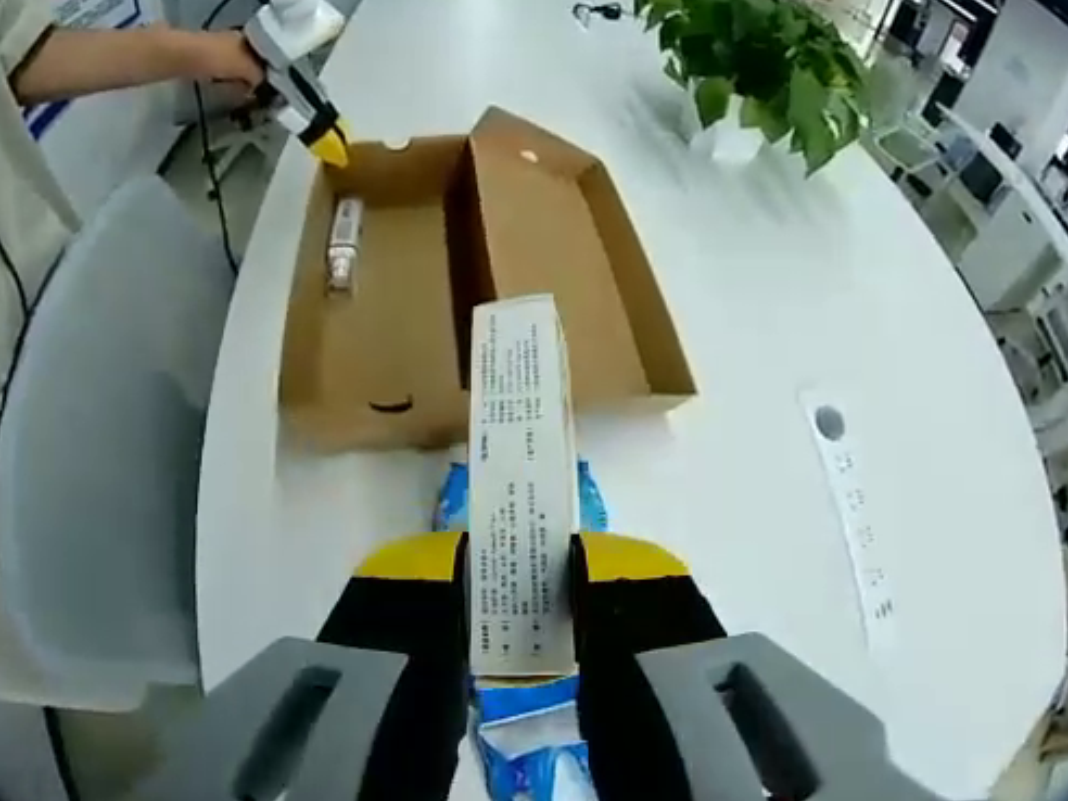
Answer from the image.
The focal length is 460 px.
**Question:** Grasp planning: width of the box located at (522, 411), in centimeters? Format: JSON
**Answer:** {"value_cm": 2.8}

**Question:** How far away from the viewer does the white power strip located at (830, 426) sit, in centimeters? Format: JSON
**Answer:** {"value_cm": 38.6}

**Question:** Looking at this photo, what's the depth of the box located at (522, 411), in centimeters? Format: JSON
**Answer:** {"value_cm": 12.9}

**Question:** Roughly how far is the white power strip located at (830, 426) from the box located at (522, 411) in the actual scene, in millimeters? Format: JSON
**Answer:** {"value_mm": 415}

